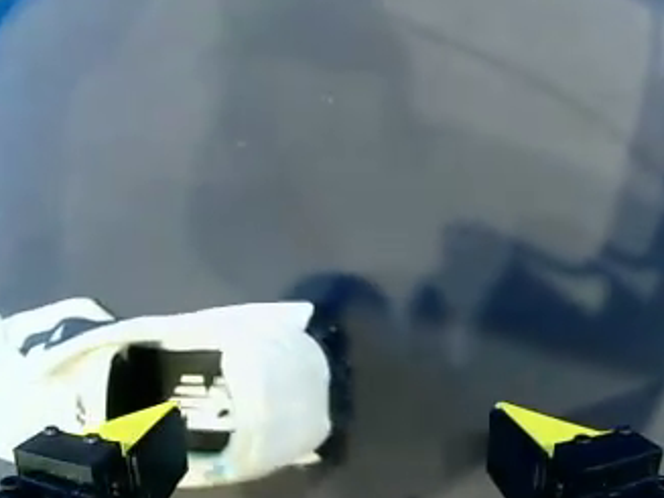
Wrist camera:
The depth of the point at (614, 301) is 22.8 cm.
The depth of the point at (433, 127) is 25.9 cm.
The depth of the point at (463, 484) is 21.8 cm.
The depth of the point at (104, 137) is 28.2 cm.
